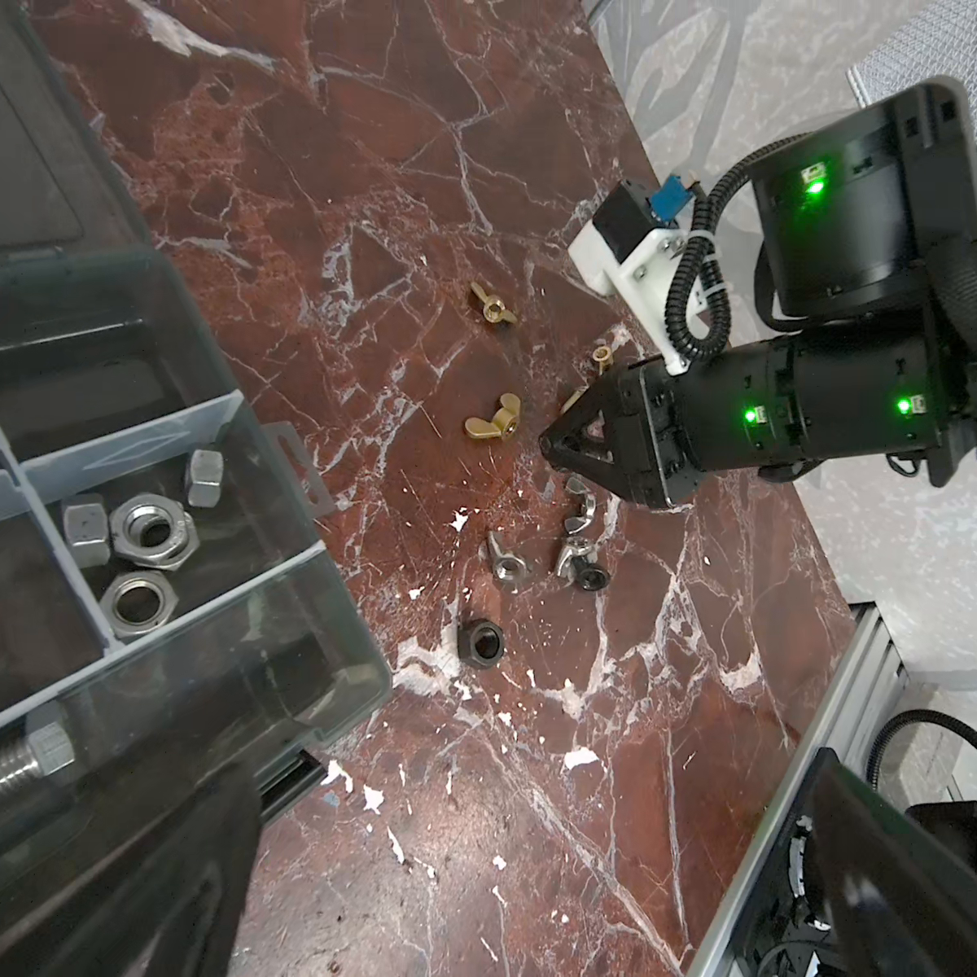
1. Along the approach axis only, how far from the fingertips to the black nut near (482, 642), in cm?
Looking down the gripper's axis, the fingertips are behind the black nut near (482, 642) by 18.4 cm.
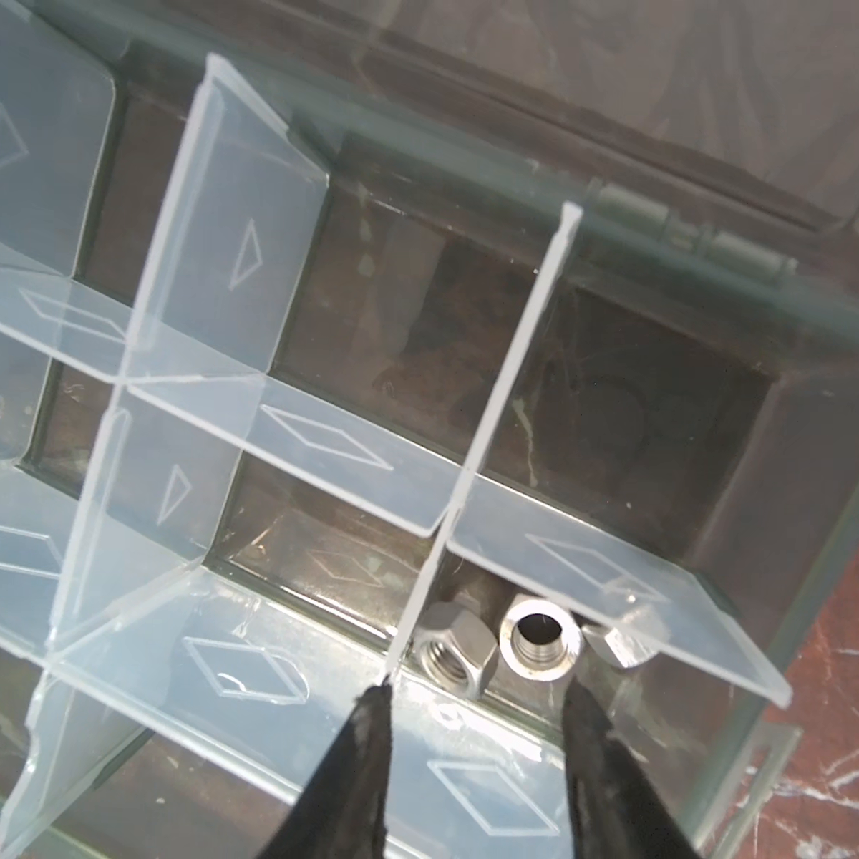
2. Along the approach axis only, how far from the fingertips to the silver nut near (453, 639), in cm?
Looking down the gripper's axis, the fingertips are behind the silver nut near (453, 639) by 4.1 cm.
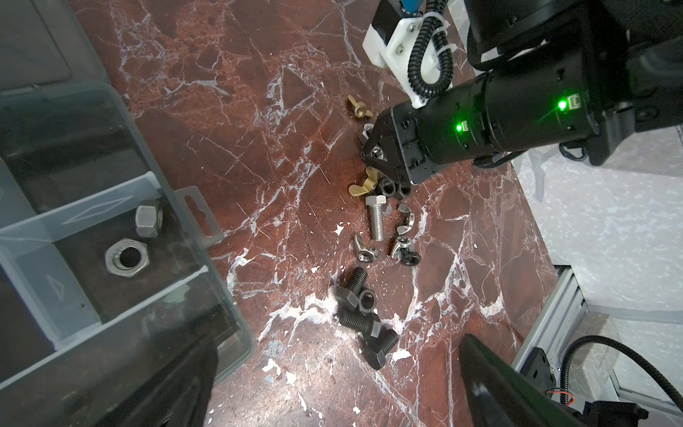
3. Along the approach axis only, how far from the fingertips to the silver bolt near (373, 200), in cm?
Looking down the gripper's axis, the fingertips are behind the silver bolt near (373, 200) by 18.9 cm.
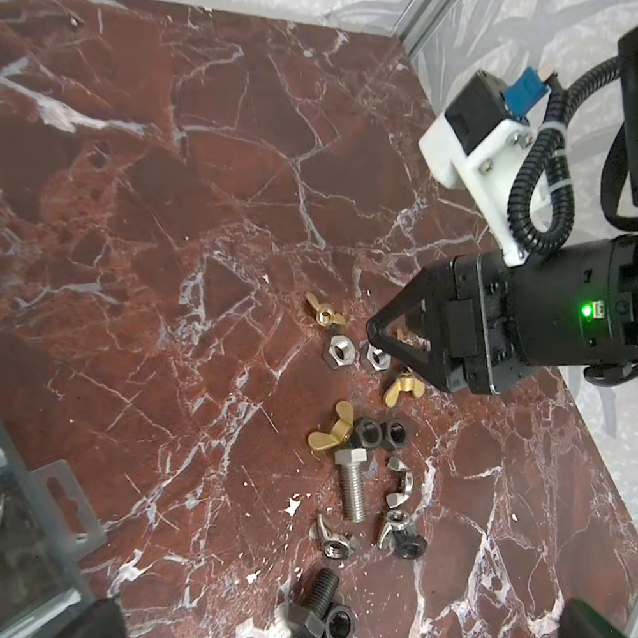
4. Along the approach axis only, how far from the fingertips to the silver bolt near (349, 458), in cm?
Looking down the gripper's axis, the fingertips are behind the silver bolt near (349, 458) by 19.6 cm.
